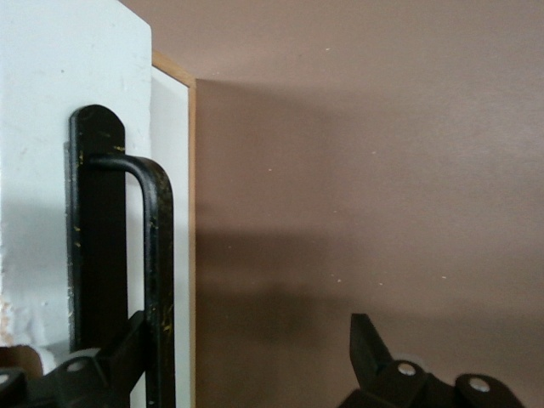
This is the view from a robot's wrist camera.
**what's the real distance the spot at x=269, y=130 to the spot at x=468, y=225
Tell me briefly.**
Roughly 172 mm in a straight line.

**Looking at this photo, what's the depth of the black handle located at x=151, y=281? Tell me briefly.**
132 mm, roughly.

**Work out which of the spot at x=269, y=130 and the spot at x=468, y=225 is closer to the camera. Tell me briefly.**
I'd say the spot at x=468, y=225.

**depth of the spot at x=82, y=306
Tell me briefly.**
I'd say 139 mm.

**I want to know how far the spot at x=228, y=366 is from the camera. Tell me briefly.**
The camera is 301 mm from the spot at x=228, y=366.

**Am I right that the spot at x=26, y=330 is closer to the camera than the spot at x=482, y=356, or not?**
Yep

